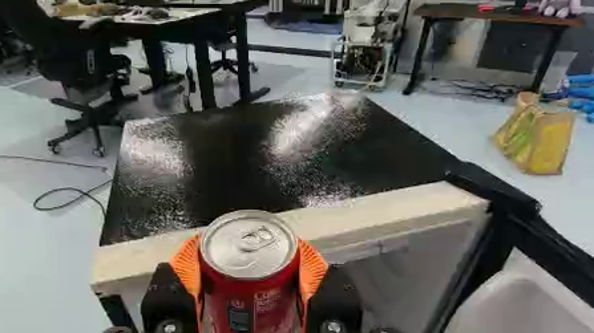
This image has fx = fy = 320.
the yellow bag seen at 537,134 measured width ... 15 in
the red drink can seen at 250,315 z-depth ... 6 in
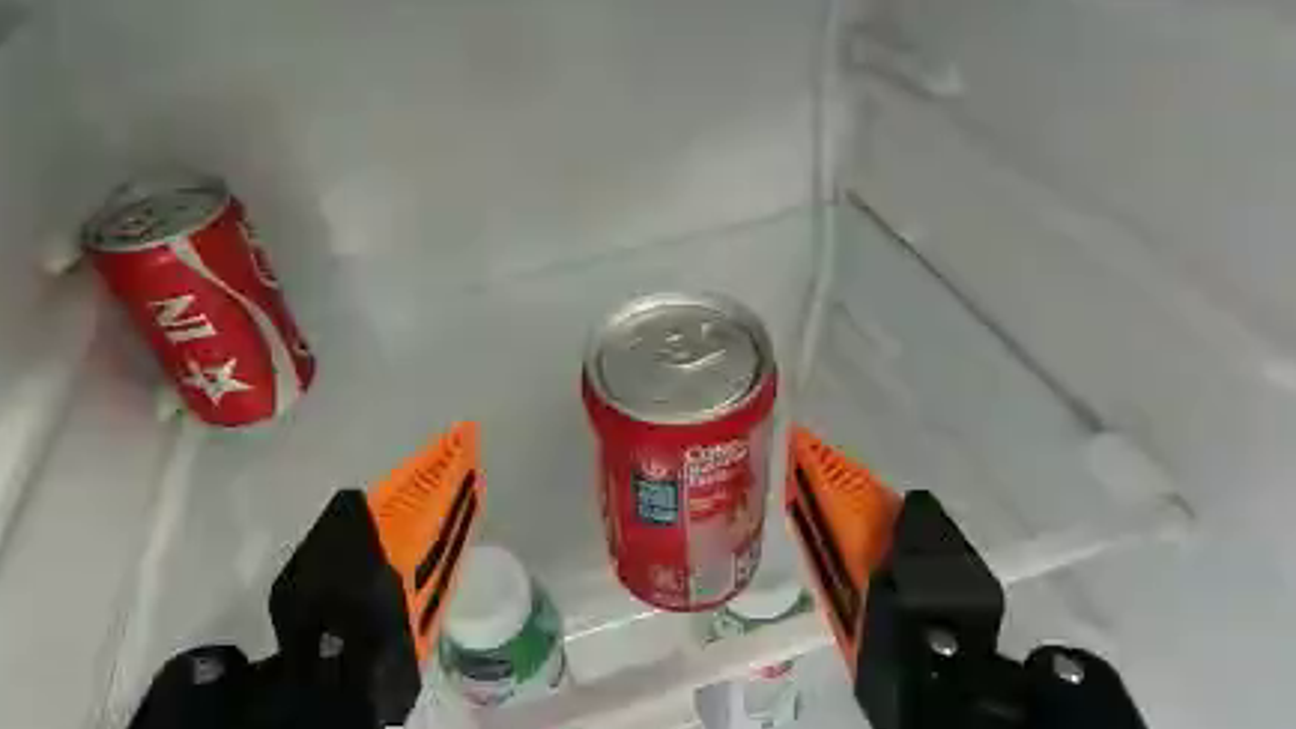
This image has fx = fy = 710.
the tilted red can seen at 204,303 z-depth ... 11 in
